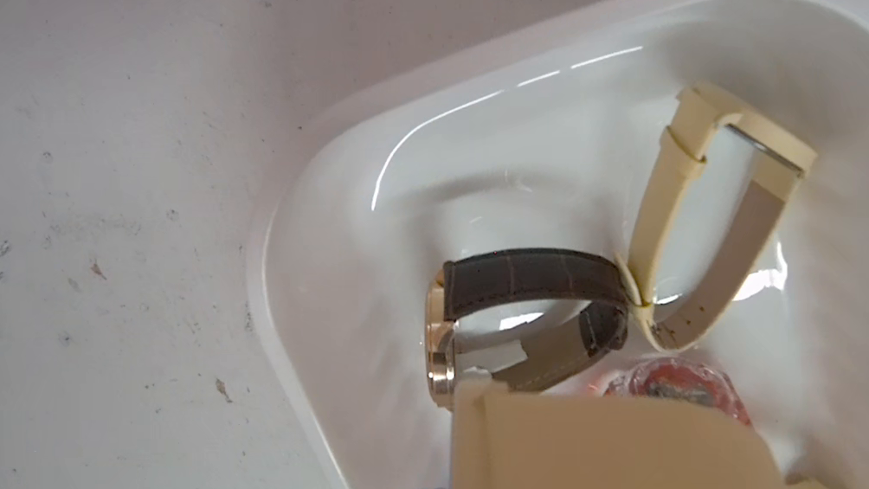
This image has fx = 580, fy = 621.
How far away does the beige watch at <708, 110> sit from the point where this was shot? about 15.5 cm
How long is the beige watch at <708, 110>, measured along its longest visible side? about 6.8 cm
